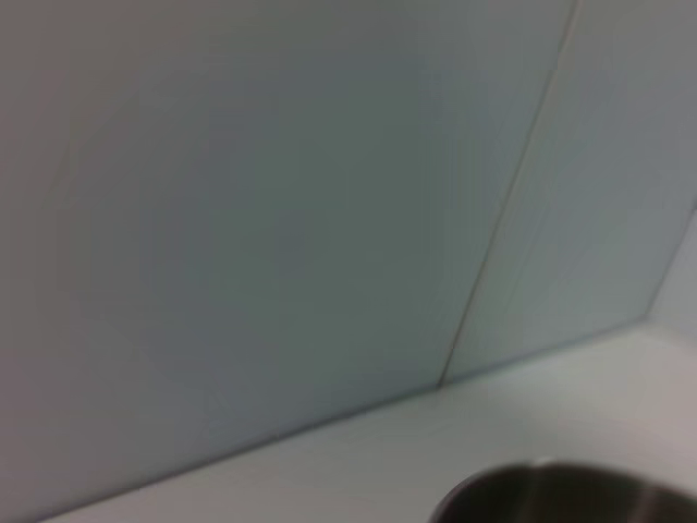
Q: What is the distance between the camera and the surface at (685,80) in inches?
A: Estimated at 23.5 in.
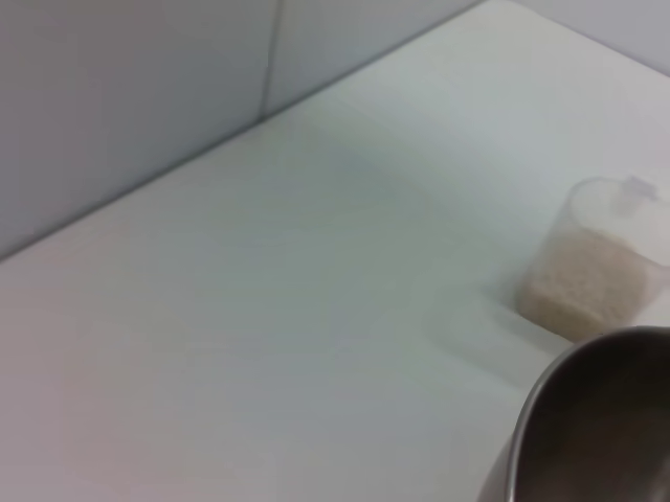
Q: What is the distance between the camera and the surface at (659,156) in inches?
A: Estimated at 21.1 in.
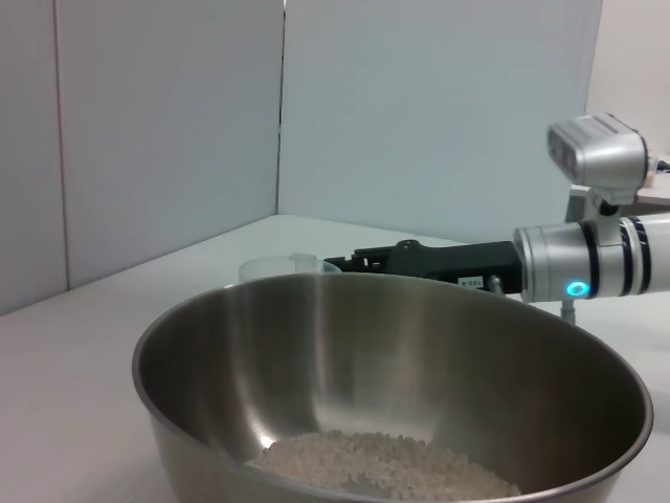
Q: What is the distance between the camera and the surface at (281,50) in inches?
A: Estimated at 33.6 in.
